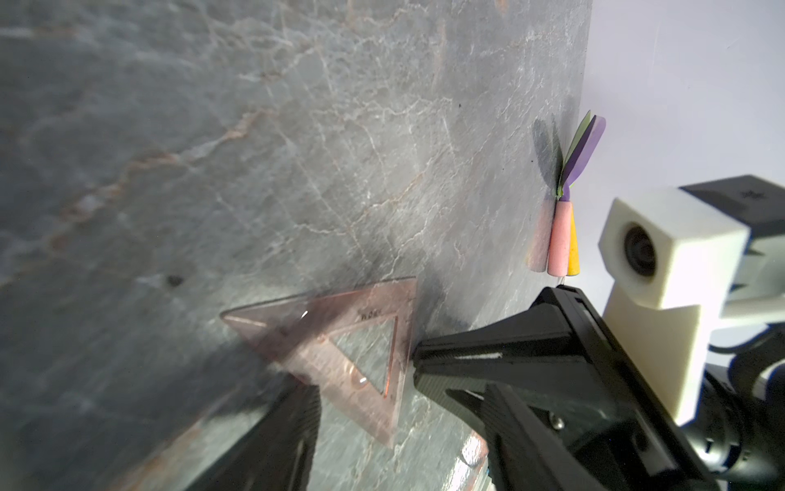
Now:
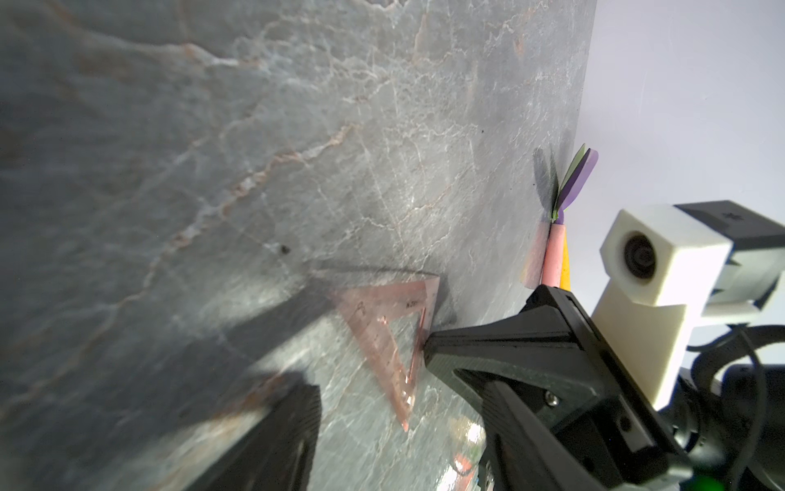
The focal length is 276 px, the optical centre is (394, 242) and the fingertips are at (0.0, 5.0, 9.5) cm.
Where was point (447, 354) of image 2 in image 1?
[435, 374]
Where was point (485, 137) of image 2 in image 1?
[464, 112]
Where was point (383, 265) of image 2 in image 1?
[335, 277]
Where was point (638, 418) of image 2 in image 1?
[657, 436]
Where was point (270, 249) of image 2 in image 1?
[148, 283]
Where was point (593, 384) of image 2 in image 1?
[601, 405]
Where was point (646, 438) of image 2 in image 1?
[666, 460]
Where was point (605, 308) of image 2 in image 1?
[615, 308]
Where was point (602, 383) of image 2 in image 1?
[612, 404]
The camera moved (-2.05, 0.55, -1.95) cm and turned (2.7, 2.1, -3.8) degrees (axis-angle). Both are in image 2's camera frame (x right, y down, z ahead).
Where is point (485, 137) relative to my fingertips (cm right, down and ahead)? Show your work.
In image 1: (464, 112)
Lens distortion: small
Without the rotation = (464, 112) rotated by (-2.7, -2.1, 3.8) degrees = (460, 133)
Parallax in x = 460 − 485 = -25 px
Pixels from centre = 460 − 394 = 66 px
Depth = (focal length × move right − pixels from centre × move ahead) ÷ parallax = (276 × (-2.05) − 66 × (-1.95)) ÷ (-25) = (-565.8 − (-128.7)) ÷ (-25) = -437.1 ÷ (-25) = 17.5 cm
Right of the camera ≈ 5.7 cm
Down from the camera ≈ -6.2 cm
Offset = (right, down, depth) − fingertips = (5.7, -6.2, 17.5) − (0.0, 5.0, 9.5) = (5.7, -11.2, 8.0) cm
Would closing now pinch that exact spot? no
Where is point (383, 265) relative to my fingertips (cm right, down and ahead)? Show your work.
In image 1: (335, 277)
Lens distortion: small
Without the rotation = (335, 277) rotated by (-2.7, -2.1, 3.8) degrees = (321, 286)
Parallax in x = 321 − 383 = -62 px
Pixels from centre = 321 − 394 = -73 px
Depth = (focal length × move right − pixels from centre × move ahead) ÷ parallax = (276 × (-2.05) − (-73) × (-1.95)) ÷ (-62) = (-565.8 − 142.35) ÷ (-62) = -708.15 ÷ (-62) = 11.4 cm
Right of the camera = (x − centre x) × depth ÷ focal length = (383 − 394) × 11.4 ÷ 276 = -0.5 cm
Down from the camera = (y − centre y) × depth ÷ focal length = (265 − 242) × 11.4 ÷ 276 = 0.9 cm
Offset = (right, down, depth) − fingertips = (-0.5, 0.9, 11.4) − (0.0, 5.0, 9.5) = (-0.5, -4.1, 1.9) cm
Would closing now pinch that exact spot? no
